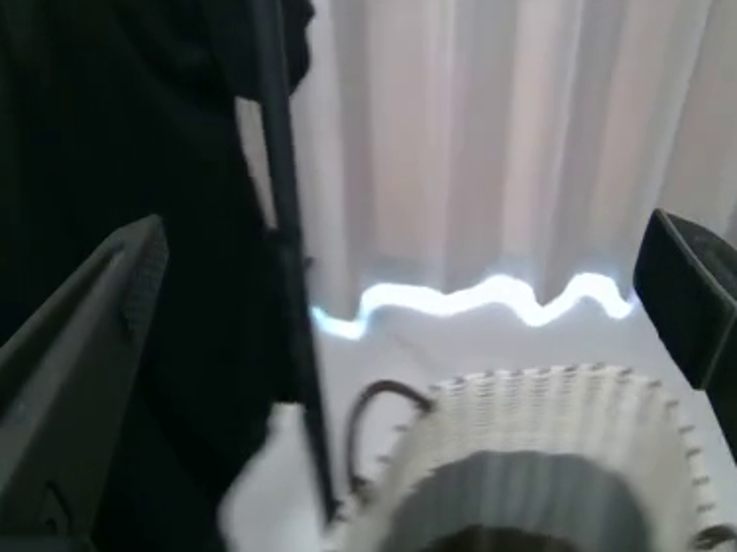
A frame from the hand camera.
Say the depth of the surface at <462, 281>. 142 cm or so.
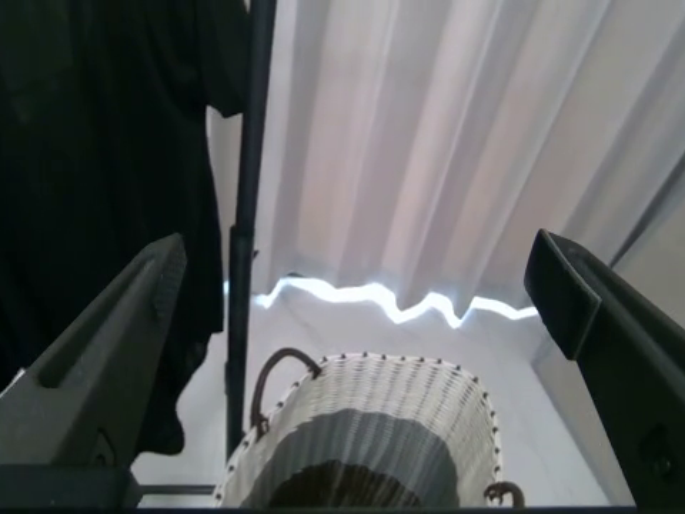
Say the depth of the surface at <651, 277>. 109 cm or so.
